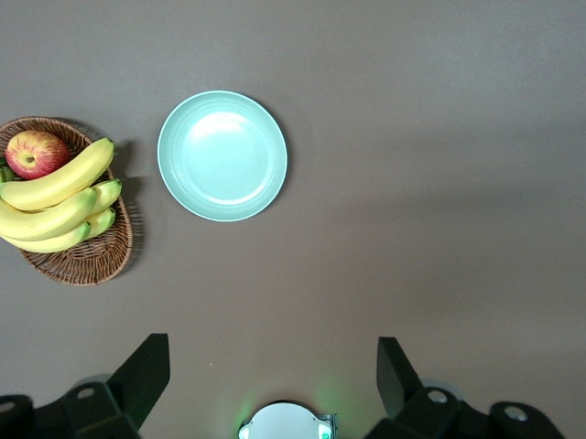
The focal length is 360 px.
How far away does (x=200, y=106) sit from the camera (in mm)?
532

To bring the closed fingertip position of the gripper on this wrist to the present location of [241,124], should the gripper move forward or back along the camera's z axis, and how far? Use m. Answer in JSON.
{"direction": "forward", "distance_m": 0.379}

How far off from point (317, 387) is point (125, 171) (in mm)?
532

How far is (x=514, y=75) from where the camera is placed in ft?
1.704

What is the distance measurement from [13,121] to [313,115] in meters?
0.443

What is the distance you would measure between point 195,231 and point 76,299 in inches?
10.64

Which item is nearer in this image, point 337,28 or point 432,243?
point 337,28

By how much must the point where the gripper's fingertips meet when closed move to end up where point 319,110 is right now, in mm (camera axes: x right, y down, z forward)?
(46, -235, 375)

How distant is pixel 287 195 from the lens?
58.0cm

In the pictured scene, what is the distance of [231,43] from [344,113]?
195mm

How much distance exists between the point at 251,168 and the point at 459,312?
45.0cm

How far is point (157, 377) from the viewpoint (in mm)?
140

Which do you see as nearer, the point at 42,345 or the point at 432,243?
the point at 432,243

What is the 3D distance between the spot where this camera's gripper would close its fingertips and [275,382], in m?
0.589

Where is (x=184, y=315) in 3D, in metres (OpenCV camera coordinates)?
(-0.206, 0.169, 0.654)

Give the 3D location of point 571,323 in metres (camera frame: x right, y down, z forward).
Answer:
(0.504, 0.183, 0.643)

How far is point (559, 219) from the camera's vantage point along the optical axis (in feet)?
1.918

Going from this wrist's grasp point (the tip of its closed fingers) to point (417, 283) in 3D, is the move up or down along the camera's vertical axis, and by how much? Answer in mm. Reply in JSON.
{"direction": "down", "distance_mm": 45}

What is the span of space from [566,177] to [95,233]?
2.470 ft

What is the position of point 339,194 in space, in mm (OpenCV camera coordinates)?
(70, -47, 578)

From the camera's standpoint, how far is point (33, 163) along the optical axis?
19.65 inches

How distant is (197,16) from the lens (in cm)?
50.3

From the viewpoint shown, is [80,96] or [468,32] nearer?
[468,32]

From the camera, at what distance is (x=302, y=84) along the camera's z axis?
1.735ft

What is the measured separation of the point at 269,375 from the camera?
69.1cm
